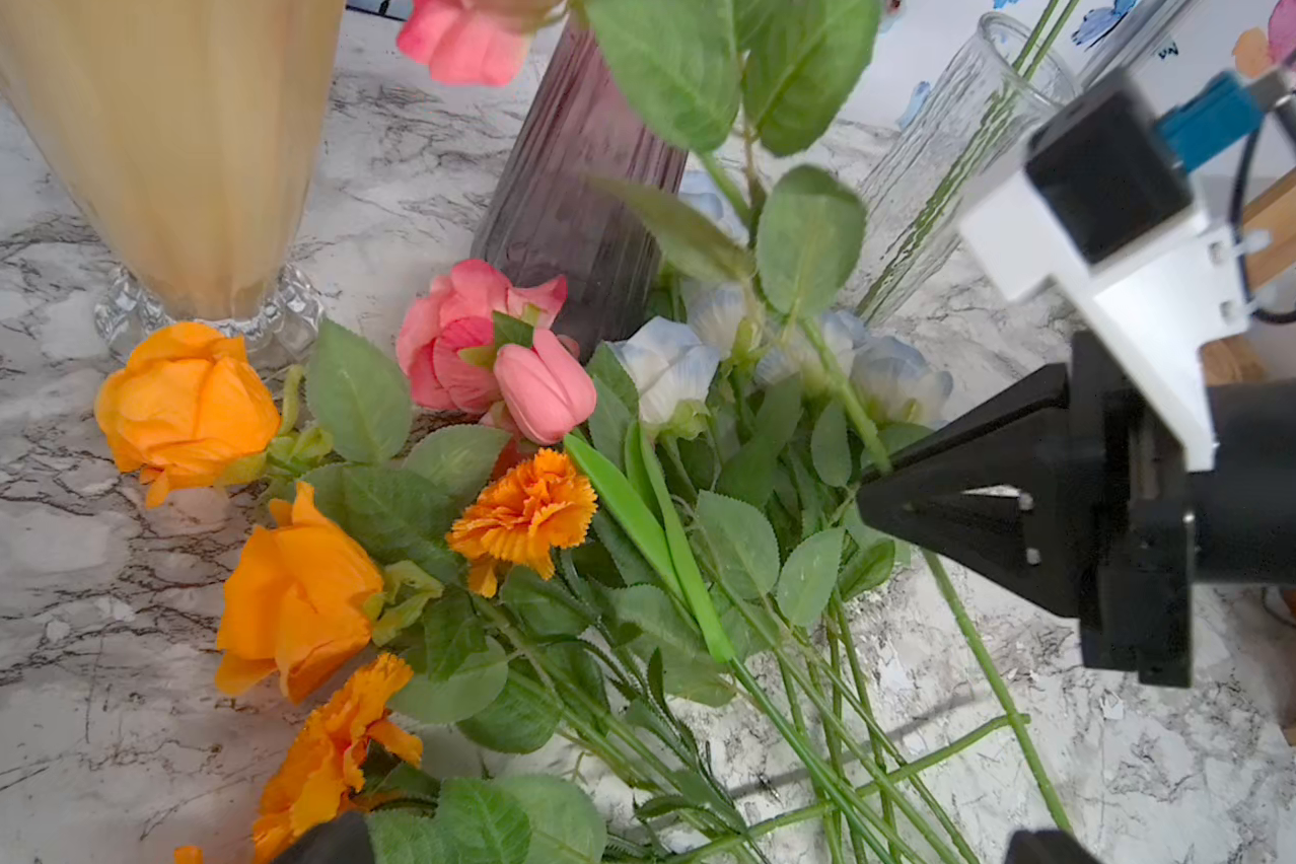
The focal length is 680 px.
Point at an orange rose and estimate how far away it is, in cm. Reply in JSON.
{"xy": [185, 412], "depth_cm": 26.3}
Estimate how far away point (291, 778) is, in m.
0.227
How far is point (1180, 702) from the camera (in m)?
0.502
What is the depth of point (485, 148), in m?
0.462
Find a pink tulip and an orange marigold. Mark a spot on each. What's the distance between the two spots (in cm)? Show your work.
Pink tulip: at (544, 381), depth ≈ 28.8 cm
Orange marigold: at (529, 517), depth ≈ 27.1 cm
Gap across the image ≈ 5.3 cm
Depth gap = 28.8 − 27.1 = 1.7 cm
Straight-line distance = √(gap across the image² + depth gap²) = √(5.3² + 1.7²) = 5.6 cm
